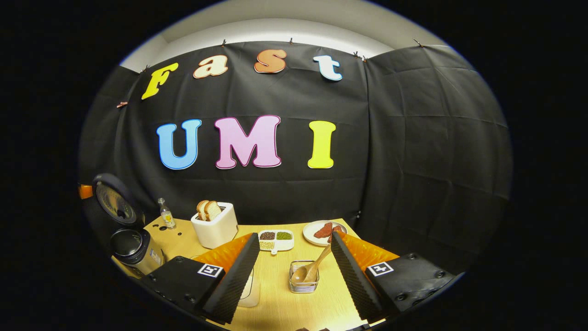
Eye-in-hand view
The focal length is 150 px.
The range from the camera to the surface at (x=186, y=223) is 62.6 cm.
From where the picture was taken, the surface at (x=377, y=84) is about 86.9 cm away.
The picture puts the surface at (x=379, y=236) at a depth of 77.7 cm.
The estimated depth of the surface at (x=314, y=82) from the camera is 82.0 cm.
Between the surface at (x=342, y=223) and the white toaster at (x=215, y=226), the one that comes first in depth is the white toaster at (x=215, y=226).
